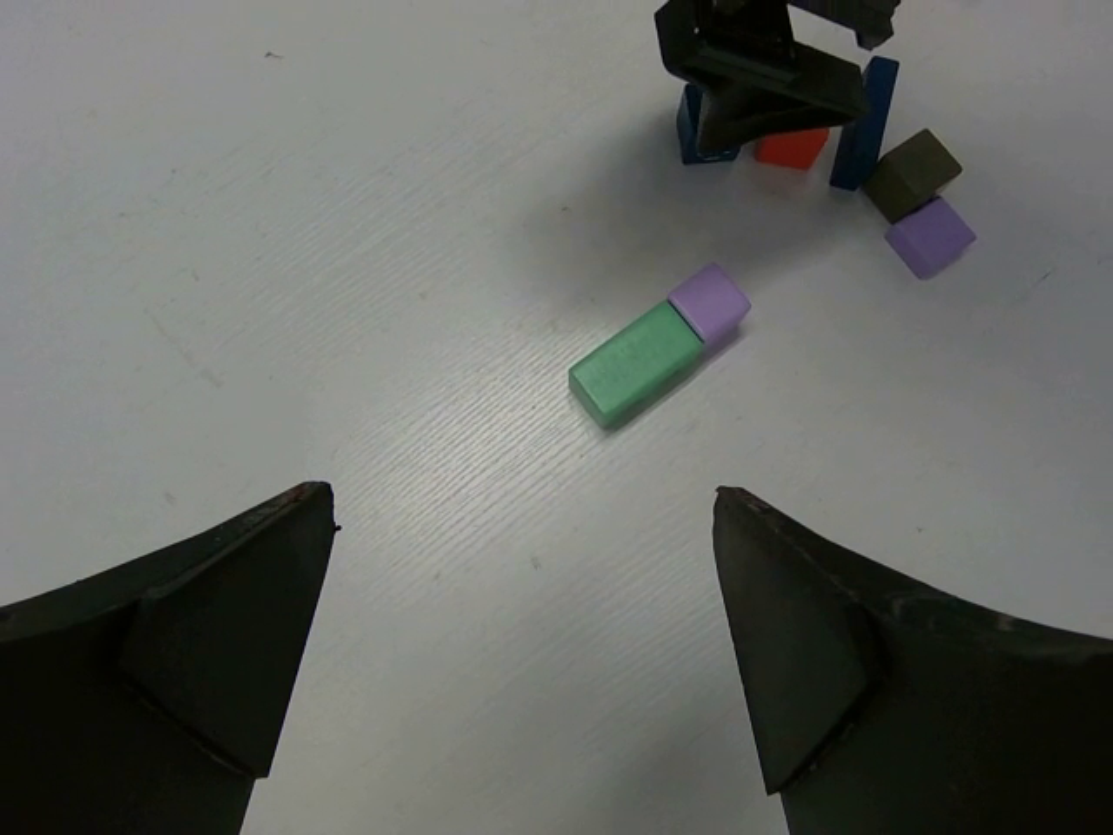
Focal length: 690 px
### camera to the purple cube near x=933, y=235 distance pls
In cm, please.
34.3 centimetres

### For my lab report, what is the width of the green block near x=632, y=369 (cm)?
3.5 centimetres

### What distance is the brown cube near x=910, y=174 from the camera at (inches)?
13.2 inches

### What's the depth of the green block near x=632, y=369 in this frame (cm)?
32.1 centimetres

